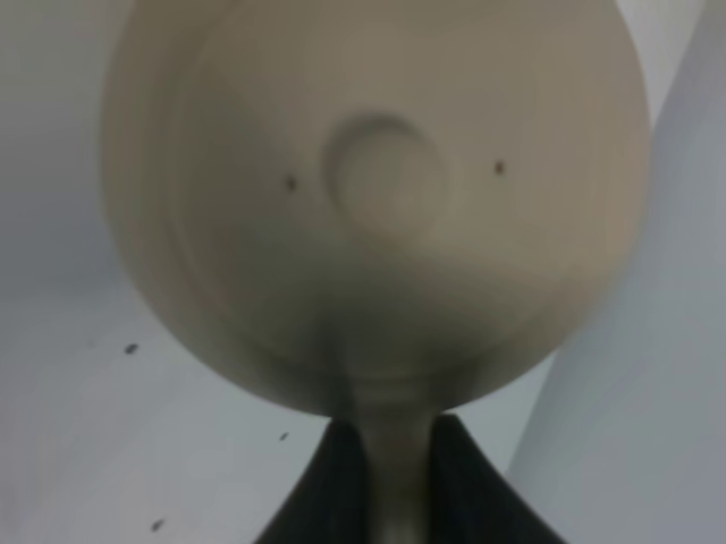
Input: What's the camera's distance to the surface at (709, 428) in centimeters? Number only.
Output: 49.9
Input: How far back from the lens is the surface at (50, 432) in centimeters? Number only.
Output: 20.6
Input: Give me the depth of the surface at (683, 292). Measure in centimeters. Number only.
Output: 48.2
